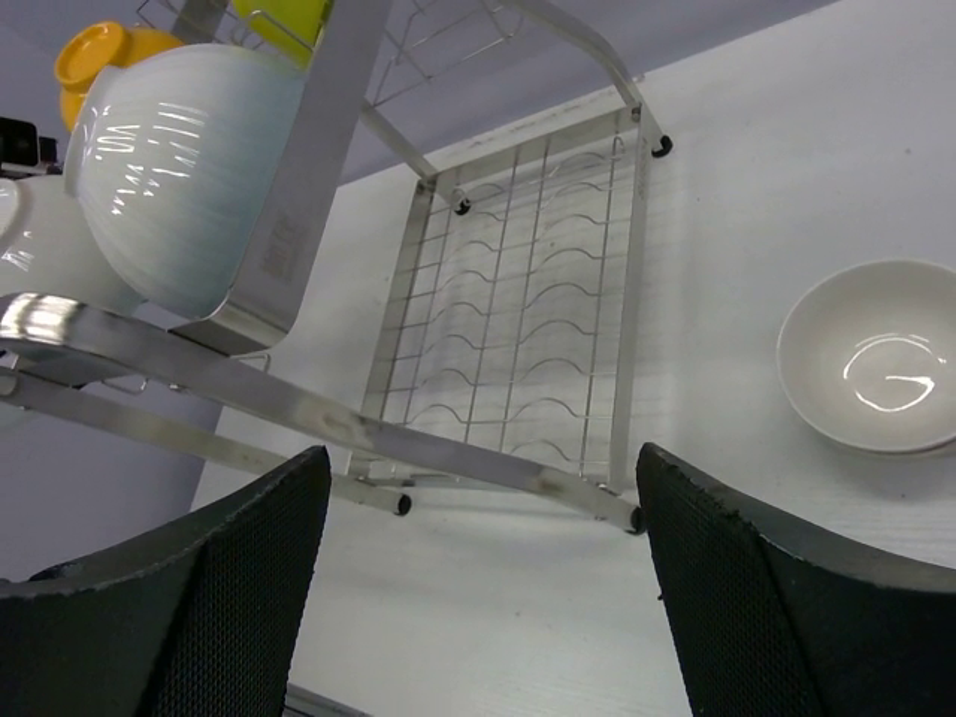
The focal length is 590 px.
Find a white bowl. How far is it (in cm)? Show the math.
Pixel: (177, 142)
Opposite edges: (127, 280), (213, 45)
Span in pixels = √((213 - 127)² + (280 - 45)²) = 250 px
Physical span ≈ 9.3 cm
Depth = focal length × physical span / span in pixels = 590 × 9.3 / 250 = 21.9 cm
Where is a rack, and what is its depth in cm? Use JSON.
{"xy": [67, 344], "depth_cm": 21.9}
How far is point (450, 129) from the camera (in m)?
0.80
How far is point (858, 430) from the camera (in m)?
0.37
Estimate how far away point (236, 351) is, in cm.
25.4
